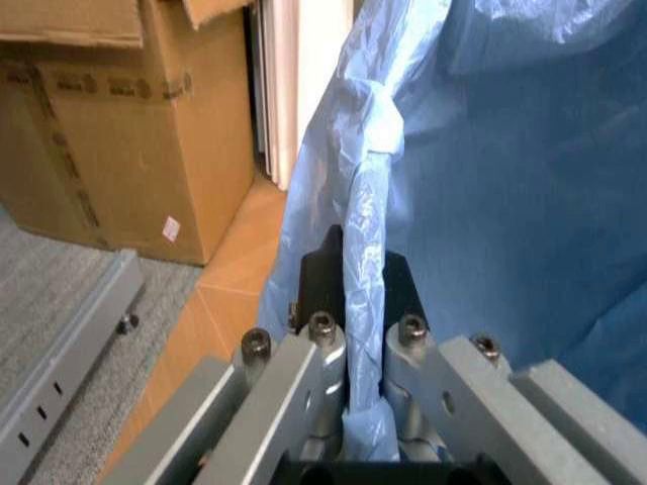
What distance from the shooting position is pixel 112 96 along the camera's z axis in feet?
1.927

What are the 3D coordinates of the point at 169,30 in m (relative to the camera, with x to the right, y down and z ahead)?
(-0.258, -0.271, 0.550)

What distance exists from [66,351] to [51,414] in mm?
70

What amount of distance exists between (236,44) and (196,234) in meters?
0.358

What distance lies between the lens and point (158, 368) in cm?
59.9

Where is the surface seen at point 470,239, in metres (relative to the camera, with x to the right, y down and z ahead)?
(0.098, -0.001, 0.211)

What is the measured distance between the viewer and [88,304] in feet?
1.810

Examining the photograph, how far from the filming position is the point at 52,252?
78.2 centimetres

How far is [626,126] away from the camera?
0.159 metres

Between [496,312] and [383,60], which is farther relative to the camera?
[496,312]

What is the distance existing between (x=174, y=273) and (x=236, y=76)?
1.273 feet

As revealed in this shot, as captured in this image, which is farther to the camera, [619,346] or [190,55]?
[190,55]

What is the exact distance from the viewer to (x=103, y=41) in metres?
0.510

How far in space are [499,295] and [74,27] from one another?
2.135 ft

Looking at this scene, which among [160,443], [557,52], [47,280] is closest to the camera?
[160,443]

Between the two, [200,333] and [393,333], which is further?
[200,333]

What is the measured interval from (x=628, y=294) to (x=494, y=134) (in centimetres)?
10.9

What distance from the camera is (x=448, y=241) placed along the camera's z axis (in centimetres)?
21.3

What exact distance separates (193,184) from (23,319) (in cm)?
40.0

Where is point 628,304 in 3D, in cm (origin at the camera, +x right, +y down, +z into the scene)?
(18.0, 2.7, 18.8)

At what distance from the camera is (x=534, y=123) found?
171mm

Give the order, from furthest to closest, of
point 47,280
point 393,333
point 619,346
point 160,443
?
1. point 47,280
2. point 619,346
3. point 393,333
4. point 160,443

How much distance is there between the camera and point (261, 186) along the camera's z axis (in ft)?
3.243
